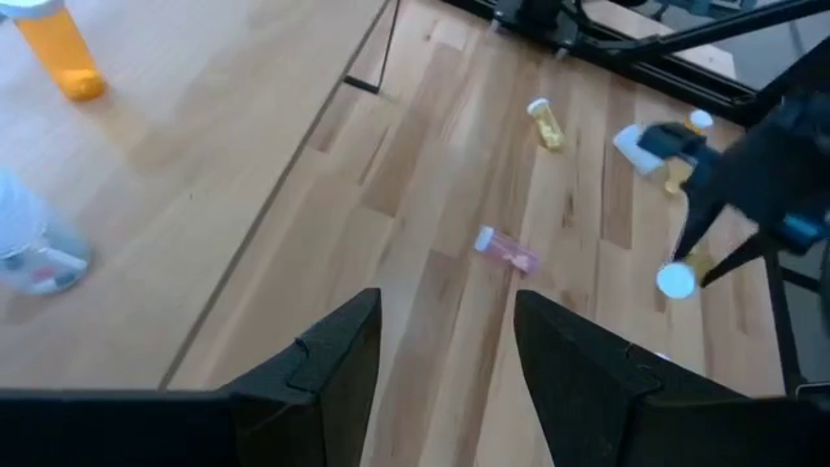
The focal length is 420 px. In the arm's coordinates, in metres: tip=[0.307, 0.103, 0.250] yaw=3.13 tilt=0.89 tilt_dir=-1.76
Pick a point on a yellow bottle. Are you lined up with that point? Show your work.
Yellow bottle: at (65, 59)
Where the gripper would land if it went straight down: (360, 422)
Error right in the picture ≈ -0.188 m
Error up in the picture ≈ 0.157 m
Picture right, in the arm's axes = (cos(yaw), sin(yaw)) = (cos(3.13), sin(3.13)) = (-1.000, 0.012)
Picture up, in the arm's axes = (-sin(yaw), cos(yaw)) = (-0.012, -1.000)
Move = error right × picture right + error up × picture up = -0.188 × (-1.000, 0.012) + 0.157 × (-0.012, -1.000) = (0.186, -0.159) m
Goal = tip + move = (0.307, 0.103) + (0.186, -0.159) = (0.493, -0.056) m
Length of the move = √(0.186² + (-0.159)²) = 0.245 m
Lined up (within 0.02 m)? 0.245 ≥ 0.02, so no
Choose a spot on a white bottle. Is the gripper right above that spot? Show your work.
White bottle: at (44, 251)
Where the gripper would land if it went straight down: (360, 422)
Error right in the picture ≈ -0.154 m
Error up in the picture ≈ 0.043 m
Picture right, in the arm's axes = (cos(yaw), sin(yaw)) = (cos(3.13), sin(3.13)) = (-1.000, 0.012)
Picture up, in the arm's axes = (-sin(yaw), cos(yaw)) = (-0.012, -1.000)
Move = error right × picture right + error up × picture up = -0.154 × (-1.000, 0.012) + 0.043 × (-0.012, -1.000) = (0.153, -0.045) m
Goal = tip + move = (0.307, 0.103) + (0.153, -0.045) = (0.460, 0.058) m
Length of the move = √(0.153² + (-0.045)²) = 0.159 m
Lined up (within 0.02 m)? 0.159 ≥ 0.02, so no
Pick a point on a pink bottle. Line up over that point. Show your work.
Pink bottle: at (497, 245)
Where the gripper would land if it went straight down: (360, 422)
Error right in the picture ≈ 0.129 m
Error up in the picture ≈ 0.173 m
Picture right, in the arm's axes = (cos(yaw), sin(yaw)) = (cos(3.13), sin(3.13)) = (-1.000, 0.012)
Picture up, in the arm's axes = (-sin(yaw), cos(yaw)) = (-0.012, -1.000)
Move = error right × picture right + error up × picture up = 0.129 × (-1.000, 0.012) + 0.173 × (-0.012, -1.000) = (-0.131, -0.171) m
Goal = tip + move = (0.307, 0.103) + (-0.131, -0.171) = (0.176, -0.068) m
Length of the move = √((-0.131)² + (-0.171)²) = 0.215 m
Already lined up (within 0.02 m)? 0.215 ≥ 0.02, so no
